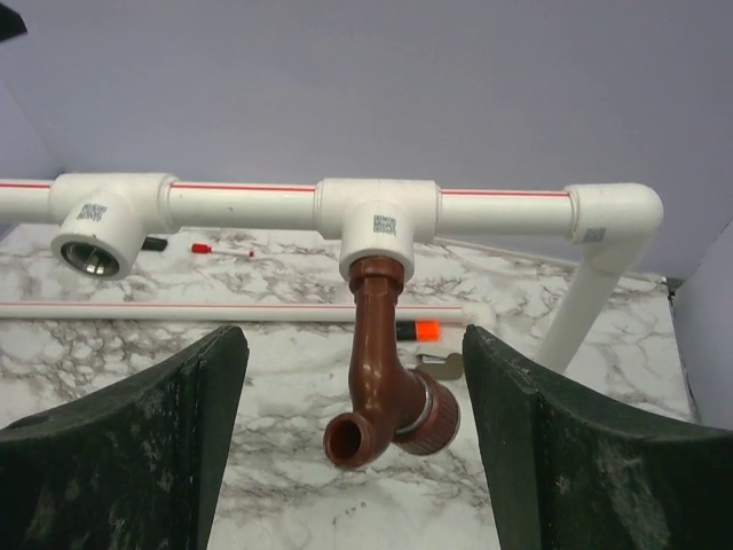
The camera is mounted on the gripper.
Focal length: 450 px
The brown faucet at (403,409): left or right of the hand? Right.
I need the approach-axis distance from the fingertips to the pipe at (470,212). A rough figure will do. 95 mm.
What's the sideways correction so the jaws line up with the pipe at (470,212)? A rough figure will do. 58 mm to the right.
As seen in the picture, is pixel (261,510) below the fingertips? Yes.
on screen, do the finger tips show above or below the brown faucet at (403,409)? Above.
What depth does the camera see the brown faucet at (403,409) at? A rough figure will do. 185 mm.
